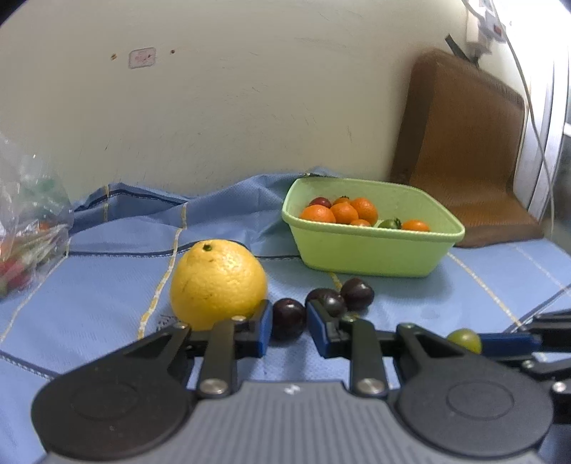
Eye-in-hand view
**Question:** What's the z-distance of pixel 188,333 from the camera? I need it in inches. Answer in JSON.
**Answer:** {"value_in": 3.6}

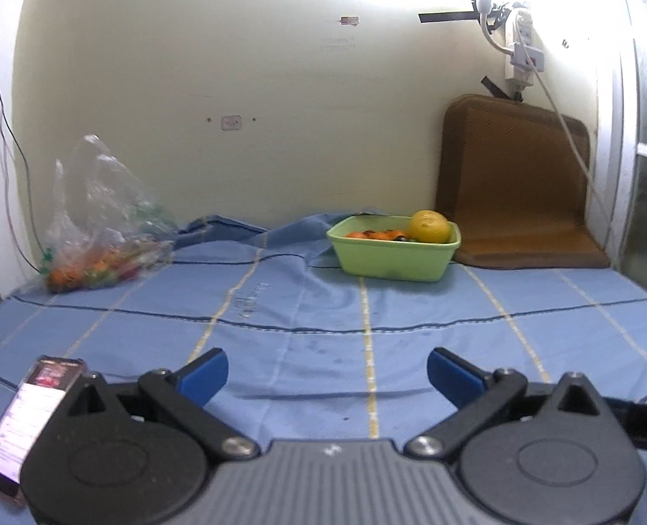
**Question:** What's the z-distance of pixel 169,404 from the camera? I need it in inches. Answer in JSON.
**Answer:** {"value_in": 2.9}

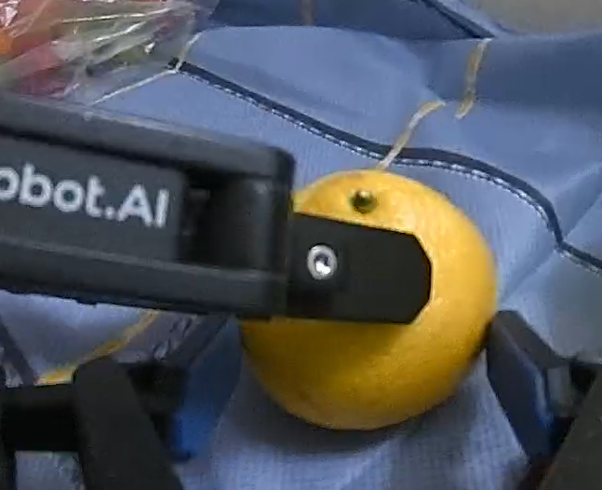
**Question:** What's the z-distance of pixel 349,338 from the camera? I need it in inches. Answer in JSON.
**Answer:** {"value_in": 4.5}

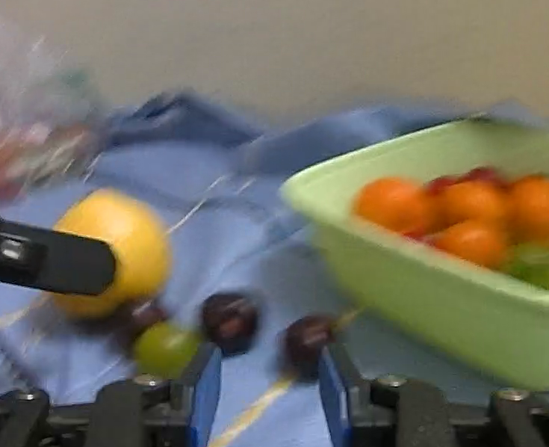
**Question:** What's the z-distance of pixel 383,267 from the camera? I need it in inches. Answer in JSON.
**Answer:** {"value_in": 8.0}

